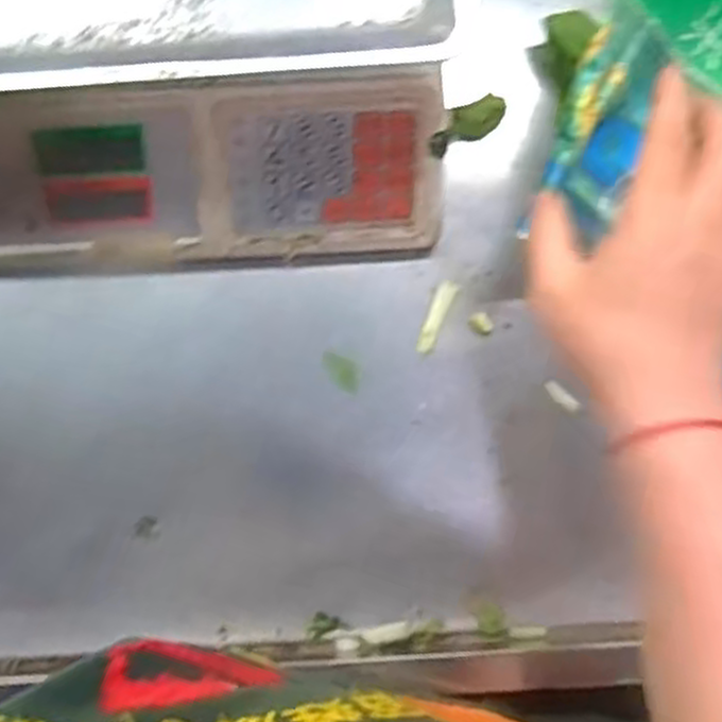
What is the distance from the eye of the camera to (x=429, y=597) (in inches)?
18.81

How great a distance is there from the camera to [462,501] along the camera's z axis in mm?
487

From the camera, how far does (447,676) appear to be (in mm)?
464

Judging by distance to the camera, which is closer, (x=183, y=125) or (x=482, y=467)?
(x=183, y=125)

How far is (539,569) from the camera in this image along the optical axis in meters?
0.483

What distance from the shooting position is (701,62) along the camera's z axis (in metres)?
0.472

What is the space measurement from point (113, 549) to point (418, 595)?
168mm

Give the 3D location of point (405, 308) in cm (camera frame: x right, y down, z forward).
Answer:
(2.3, -3.2, 49.2)

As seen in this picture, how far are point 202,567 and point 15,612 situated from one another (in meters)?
0.102

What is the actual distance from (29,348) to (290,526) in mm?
179

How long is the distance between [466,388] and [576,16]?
23.2 cm

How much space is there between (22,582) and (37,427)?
83mm

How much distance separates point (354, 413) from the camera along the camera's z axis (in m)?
0.487

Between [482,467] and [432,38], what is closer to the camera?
[432,38]

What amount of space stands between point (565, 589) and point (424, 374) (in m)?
0.137

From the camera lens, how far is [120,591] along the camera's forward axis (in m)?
0.461

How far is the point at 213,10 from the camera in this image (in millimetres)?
399

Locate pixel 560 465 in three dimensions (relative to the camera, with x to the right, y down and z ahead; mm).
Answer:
(108, 56, 488)

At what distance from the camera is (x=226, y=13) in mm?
399

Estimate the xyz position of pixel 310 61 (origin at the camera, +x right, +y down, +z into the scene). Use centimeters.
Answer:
(-2.6, -15.0, 40.9)
